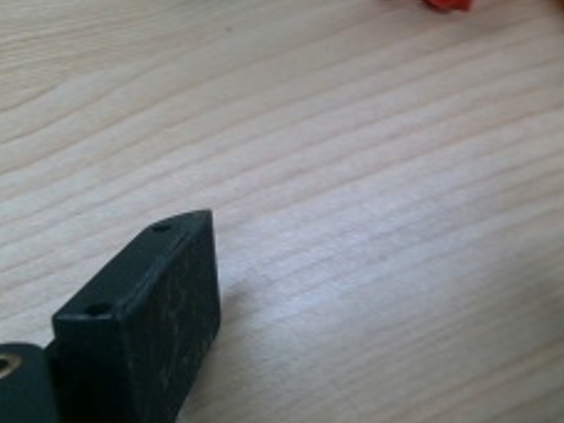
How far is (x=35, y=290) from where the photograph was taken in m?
0.114

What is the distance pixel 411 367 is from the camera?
9.7 cm

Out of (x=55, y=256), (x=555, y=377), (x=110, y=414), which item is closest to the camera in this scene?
(x=110, y=414)

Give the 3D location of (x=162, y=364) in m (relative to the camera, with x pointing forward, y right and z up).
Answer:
(0.071, -0.015, -0.020)

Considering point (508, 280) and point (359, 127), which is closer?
point (508, 280)

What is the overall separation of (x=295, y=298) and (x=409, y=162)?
4.1cm

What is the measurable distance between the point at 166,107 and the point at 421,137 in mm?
62

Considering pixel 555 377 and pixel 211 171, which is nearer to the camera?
pixel 555 377

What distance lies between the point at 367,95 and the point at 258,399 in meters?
0.075

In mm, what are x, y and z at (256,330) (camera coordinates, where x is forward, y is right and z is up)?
(104, -5, -23)

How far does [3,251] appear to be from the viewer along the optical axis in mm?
119

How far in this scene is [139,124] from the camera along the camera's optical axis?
0.132 meters

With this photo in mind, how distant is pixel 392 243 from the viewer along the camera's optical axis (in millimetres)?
110

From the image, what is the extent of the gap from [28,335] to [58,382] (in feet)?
0.167

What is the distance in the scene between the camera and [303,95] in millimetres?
132

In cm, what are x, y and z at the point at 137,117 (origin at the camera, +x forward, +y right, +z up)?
(13.4, -3.4, 2.2)

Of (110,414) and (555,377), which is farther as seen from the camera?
(555,377)

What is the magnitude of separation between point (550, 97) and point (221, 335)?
95 millimetres

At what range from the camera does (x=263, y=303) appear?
10.7 cm

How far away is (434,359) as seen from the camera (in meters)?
0.098

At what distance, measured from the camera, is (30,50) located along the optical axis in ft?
0.486

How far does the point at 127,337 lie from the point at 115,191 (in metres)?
0.067

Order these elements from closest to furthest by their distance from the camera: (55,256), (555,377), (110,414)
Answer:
(110,414) → (555,377) → (55,256)
